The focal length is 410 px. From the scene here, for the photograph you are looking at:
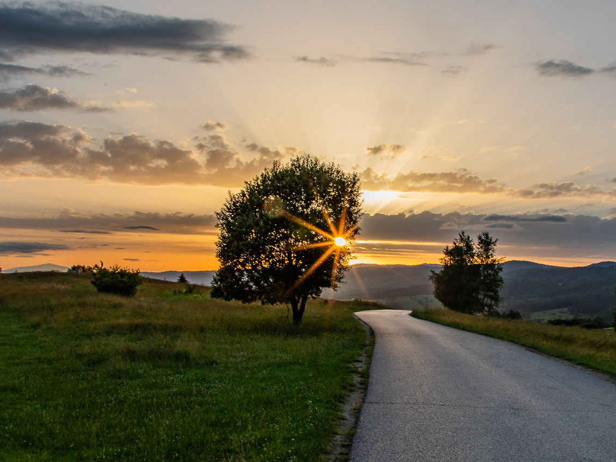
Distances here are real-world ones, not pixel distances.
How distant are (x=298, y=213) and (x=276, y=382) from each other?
12.1 meters

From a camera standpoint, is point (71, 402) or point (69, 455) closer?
point (69, 455)

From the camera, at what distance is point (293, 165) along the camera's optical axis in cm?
2367

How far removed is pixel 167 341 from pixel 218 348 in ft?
7.73

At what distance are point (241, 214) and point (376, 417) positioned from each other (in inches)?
656

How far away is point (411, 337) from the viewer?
1998cm

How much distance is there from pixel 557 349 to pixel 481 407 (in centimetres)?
1024

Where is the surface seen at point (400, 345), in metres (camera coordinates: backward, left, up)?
(-17.10, -3.82, -4.78)

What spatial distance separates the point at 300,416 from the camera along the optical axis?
7.80 m

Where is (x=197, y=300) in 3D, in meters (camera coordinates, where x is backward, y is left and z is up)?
(-40.51, 11.06, -6.94)

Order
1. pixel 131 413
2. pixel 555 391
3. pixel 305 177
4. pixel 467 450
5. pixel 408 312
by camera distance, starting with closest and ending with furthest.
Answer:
pixel 467 450 < pixel 131 413 < pixel 555 391 < pixel 305 177 < pixel 408 312

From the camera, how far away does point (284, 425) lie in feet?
23.9

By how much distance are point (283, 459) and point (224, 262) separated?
718 inches

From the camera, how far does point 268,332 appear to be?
20.3 metres

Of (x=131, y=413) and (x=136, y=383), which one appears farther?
(x=136, y=383)

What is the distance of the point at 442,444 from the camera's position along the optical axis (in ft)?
21.5

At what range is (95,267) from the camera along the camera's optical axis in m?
43.2

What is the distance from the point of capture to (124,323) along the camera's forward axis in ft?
72.1

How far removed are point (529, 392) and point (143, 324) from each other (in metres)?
18.7

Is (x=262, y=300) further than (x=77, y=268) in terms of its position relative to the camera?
No

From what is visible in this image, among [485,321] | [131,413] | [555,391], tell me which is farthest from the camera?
[485,321]

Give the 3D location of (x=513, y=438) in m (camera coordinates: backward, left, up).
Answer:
(-6.87, -3.41, -3.45)

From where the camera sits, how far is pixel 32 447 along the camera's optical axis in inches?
278
